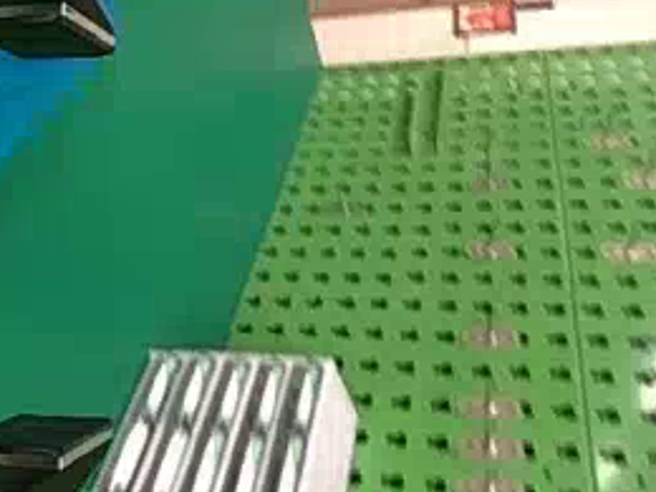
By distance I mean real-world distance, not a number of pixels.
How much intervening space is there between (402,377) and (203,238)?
12.89 inches

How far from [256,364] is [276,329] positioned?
224 mm

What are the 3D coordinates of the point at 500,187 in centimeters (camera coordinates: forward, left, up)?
(89.9, -29.2, 9.8)

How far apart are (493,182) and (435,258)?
190mm

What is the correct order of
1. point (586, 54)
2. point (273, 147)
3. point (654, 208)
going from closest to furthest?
point (654, 208) < point (273, 147) < point (586, 54)

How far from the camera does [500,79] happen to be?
3.620ft

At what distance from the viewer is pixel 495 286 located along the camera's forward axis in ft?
2.545

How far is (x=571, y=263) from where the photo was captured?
2.531ft

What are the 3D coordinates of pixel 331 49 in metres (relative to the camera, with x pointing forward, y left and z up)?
(1.552, -0.013, 0.563)

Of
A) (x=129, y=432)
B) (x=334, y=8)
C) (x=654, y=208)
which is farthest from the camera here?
(x=334, y=8)

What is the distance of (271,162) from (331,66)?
1.390 ft

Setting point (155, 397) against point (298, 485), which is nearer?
point (298, 485)

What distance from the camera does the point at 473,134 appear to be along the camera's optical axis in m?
1.004

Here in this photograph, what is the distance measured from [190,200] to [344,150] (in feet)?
1.349

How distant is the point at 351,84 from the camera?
120.1 centimetres

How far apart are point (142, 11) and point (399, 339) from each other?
52.2 centimetres

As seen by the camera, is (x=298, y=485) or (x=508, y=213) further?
(x=508, y=213)

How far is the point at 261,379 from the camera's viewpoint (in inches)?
23.20

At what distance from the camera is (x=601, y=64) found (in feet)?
3.488

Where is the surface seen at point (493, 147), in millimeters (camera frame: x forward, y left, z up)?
(970, -301, 179)

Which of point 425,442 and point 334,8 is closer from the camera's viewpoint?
point 425,442

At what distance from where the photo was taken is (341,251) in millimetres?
888

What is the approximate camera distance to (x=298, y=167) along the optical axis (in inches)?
41.35
